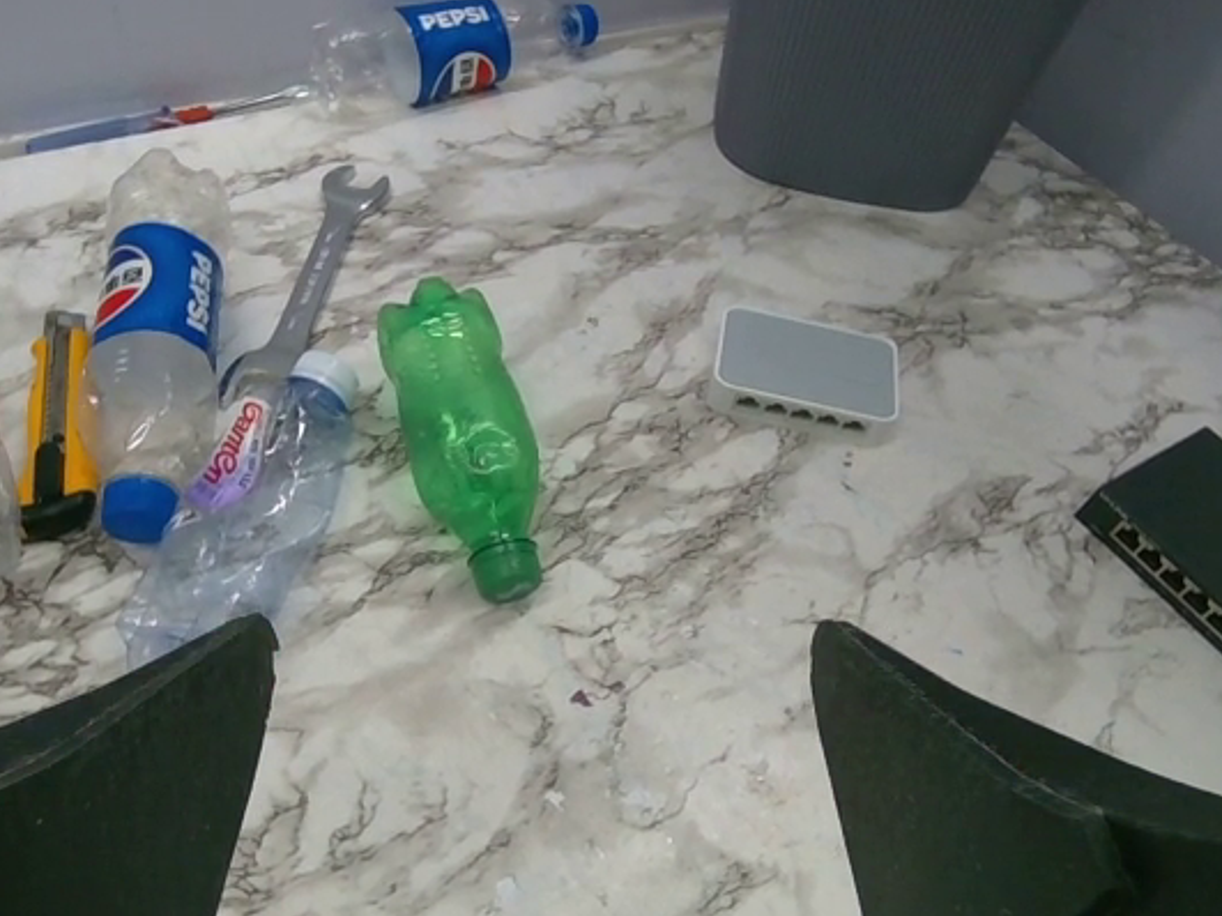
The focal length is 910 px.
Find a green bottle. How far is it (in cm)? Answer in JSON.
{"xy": [466, 422], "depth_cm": 41.3}
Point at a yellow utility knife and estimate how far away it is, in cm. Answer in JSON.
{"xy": [60, 479], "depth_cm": 41.2}
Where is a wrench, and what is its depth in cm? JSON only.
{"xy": [265, 364], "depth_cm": 48.1}
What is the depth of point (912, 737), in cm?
10.5
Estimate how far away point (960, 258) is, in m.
0.621
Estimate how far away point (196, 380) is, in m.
0.430
